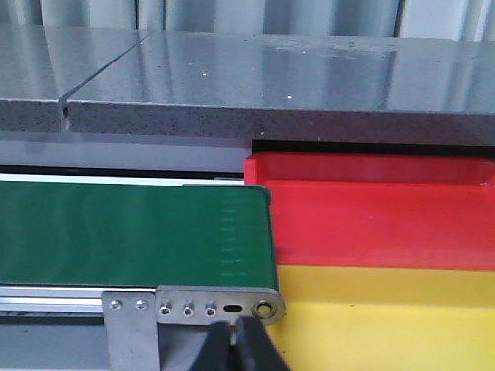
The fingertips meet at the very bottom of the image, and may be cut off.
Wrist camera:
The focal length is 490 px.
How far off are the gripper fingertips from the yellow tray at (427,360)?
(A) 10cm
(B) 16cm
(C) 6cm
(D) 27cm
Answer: (D) 27cm
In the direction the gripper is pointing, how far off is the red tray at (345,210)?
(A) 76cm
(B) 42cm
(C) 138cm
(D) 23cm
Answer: (B) 42cm
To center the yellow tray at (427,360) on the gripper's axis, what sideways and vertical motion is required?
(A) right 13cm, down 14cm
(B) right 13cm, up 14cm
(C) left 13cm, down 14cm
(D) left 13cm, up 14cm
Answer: (A) right 13cm, down 14cm
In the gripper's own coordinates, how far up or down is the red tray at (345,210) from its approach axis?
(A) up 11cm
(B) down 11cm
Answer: (B) down 11cm
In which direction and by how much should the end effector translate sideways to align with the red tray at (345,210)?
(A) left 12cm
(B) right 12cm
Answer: (B) right 12cm
